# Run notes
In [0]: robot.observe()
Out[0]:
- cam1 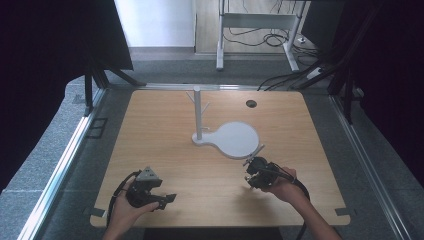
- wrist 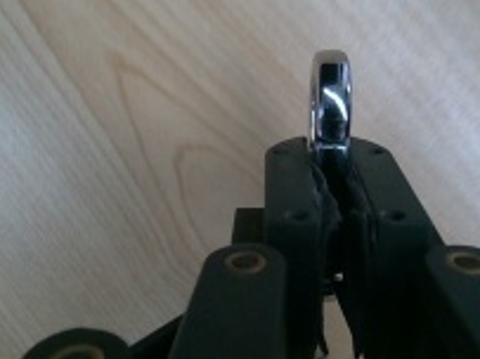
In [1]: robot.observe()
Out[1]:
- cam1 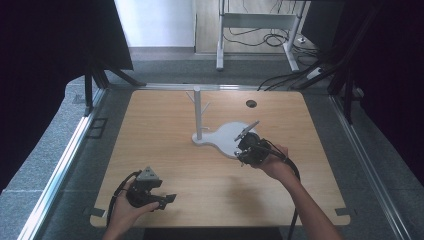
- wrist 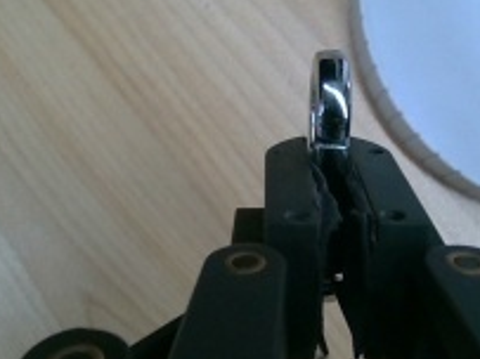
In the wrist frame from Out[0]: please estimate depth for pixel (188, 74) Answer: 14.0 centimetres from the camera.
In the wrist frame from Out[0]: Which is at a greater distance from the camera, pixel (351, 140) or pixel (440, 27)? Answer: That would be pixel (440, 27).
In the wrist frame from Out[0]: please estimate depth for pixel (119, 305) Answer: The depth is 14.6 centimetres.
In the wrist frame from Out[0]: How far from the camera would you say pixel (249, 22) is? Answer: Around 13.8 centimetres.
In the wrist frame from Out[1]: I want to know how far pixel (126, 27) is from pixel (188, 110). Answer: Just about 4.2 centimetres.
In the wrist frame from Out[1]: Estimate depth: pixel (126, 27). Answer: 20.7 centimetres.
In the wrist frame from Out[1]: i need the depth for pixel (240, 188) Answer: Looks like 20.0 centimetres.
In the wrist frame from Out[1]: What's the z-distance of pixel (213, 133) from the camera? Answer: Around 20.2 centimetres.
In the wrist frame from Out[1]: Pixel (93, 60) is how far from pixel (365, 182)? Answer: About 15.0 centimetres apart.
